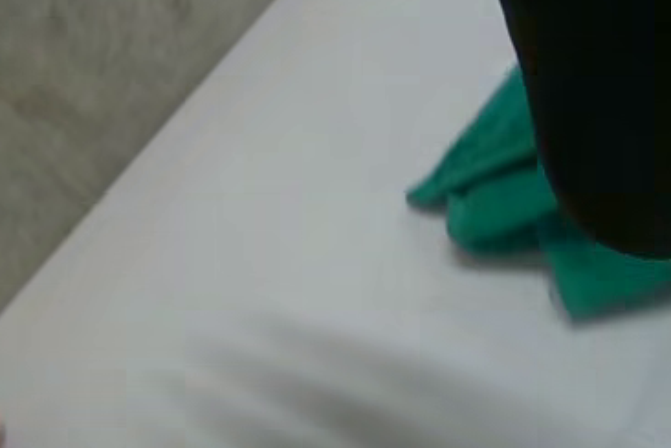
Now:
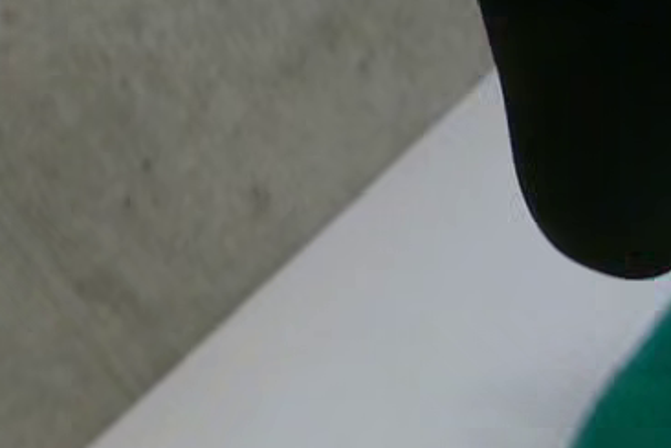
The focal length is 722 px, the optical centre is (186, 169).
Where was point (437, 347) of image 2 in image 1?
[358, 86]
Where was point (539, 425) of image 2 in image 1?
[448, 114]
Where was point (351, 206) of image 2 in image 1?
[272, 5]
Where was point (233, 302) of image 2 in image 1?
[171, 107]
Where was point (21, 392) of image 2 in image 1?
out of view
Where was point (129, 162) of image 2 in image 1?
out of view
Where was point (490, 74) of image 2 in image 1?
out of view
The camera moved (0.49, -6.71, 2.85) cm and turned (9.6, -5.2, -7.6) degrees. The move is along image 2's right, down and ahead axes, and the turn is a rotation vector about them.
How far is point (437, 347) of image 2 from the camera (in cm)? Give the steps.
In image 1: (358, 86)
Lens distortion: small
Without the rotation = (358, 86) rotated by (-9.6, 5.2, 7.6) degrees = (430, 235)
Disparity in y = 235 - 347 = -112 px
Pixels from centre = 235 - 169 = 66 px
Depth = (focal length × move down - pixels from centre × move ahead) / disparity = (722 × (-6.71) - 66 × 2.85) / (-112) = (-4844.62 - 188.1) / (-112) = -5032.72 / (-112) = 44.9 cm
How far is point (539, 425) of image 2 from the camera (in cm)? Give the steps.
In image 1: (448, 114)
Lens distortion: small
Without the rotation = (448, 114) rotated by (-9.6, 5.2, 7.6) degrees = (524, 276)
Disparity in y = 276 - 425 = -149 px
Pixels from centre = 276 - 169 = 107 px
Depth = (focal length × move down - pixels from centre × move ahead) / disparity = (722 × (-6.71) - 107 × 2.85) / (-149) = (-4844.62 - 304.95) / (-149) = -5149.57 / (-149) = 34.6 cm
